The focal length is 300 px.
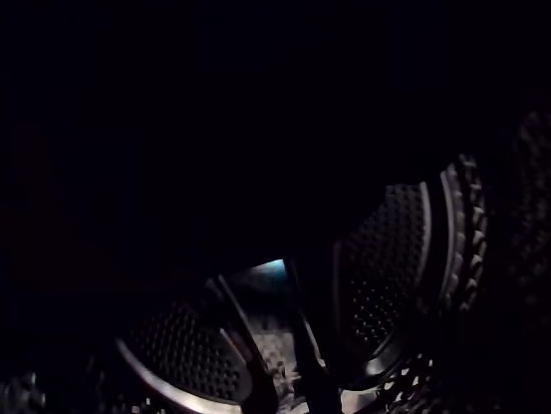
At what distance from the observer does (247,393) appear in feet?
0.457

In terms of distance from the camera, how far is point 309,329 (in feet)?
0.335

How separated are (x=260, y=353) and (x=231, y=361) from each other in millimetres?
24

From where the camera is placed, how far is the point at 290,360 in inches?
4.94

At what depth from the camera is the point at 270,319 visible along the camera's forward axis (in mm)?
126

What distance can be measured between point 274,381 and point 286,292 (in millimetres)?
49

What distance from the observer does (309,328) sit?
10.2 centimetres

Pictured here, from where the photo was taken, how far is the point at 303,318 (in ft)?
0.332

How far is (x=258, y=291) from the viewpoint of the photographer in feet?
0.423

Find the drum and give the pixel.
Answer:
[196, 360]

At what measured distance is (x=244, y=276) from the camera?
0.426 feet

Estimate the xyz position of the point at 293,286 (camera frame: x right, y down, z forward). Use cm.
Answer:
(0.6, 2.6, 9.8)

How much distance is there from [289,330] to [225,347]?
45mm

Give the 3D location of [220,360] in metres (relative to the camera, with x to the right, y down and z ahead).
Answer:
(-0.025, 0.070, 0.134)
